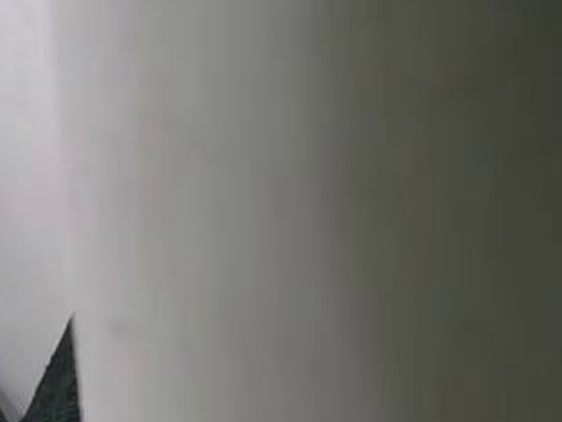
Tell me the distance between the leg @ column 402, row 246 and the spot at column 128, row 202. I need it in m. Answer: 0.018
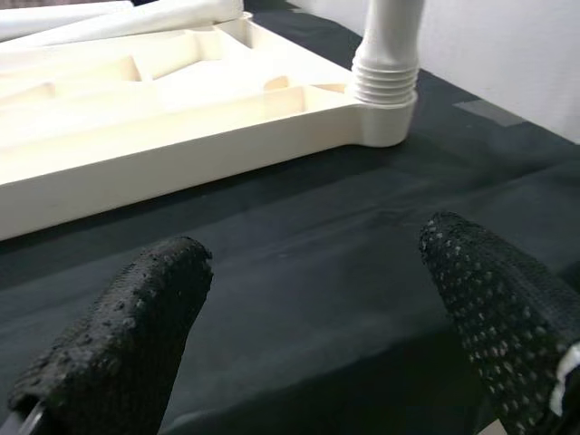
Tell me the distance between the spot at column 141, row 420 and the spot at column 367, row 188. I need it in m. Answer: 0.215
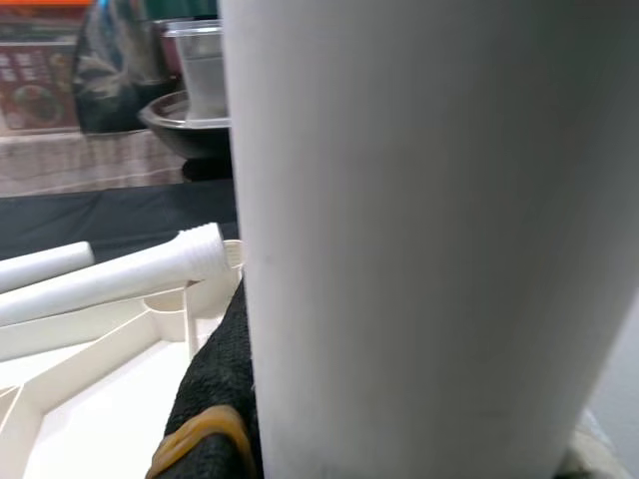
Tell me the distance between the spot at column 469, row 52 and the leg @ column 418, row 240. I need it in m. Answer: 0.020
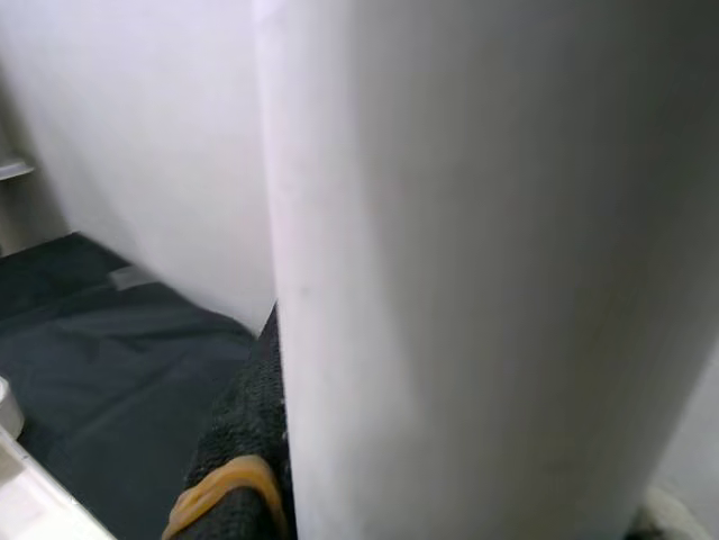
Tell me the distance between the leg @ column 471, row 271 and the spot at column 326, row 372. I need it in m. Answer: 0.023
